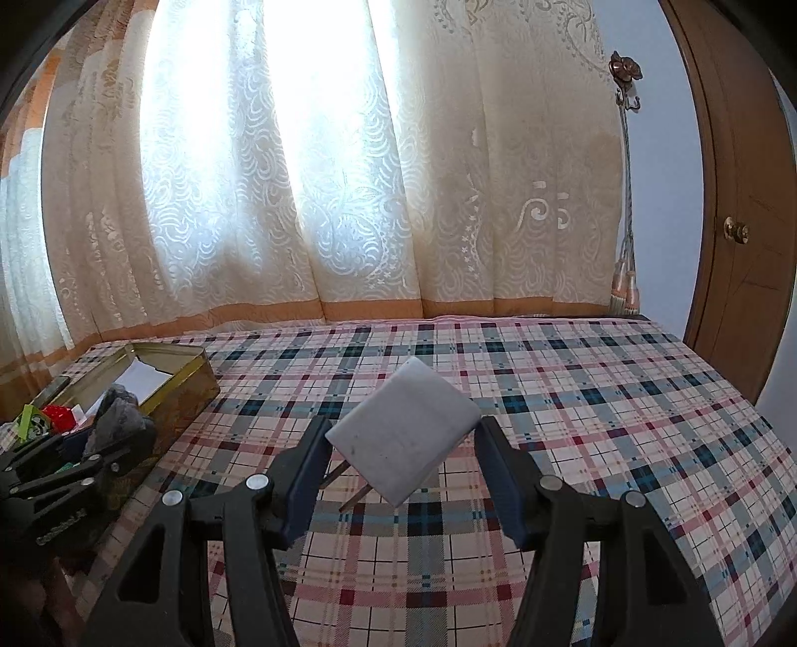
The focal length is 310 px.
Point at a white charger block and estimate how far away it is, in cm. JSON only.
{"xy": [408, 425], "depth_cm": 10.5}
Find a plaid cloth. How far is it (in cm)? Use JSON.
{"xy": [612, 405], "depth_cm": 23.6}
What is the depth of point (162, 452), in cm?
20.0
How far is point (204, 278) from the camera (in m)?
0.424
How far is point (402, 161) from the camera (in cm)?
33.3
